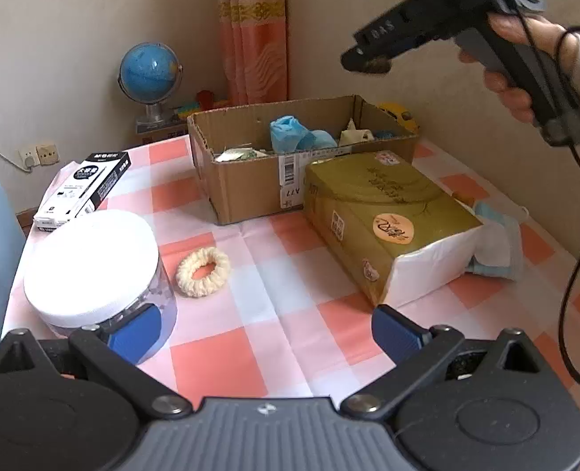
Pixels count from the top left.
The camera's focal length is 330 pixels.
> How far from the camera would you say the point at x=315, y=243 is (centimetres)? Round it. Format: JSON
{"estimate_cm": 30}
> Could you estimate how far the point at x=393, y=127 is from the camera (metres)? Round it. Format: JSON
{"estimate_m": 0.37}
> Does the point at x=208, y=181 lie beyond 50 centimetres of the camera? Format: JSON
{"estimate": false}
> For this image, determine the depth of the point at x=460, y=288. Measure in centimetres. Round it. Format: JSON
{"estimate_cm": 25}
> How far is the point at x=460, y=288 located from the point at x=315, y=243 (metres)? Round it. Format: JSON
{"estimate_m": 0.14}
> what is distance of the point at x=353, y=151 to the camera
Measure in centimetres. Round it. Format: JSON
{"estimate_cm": 31}
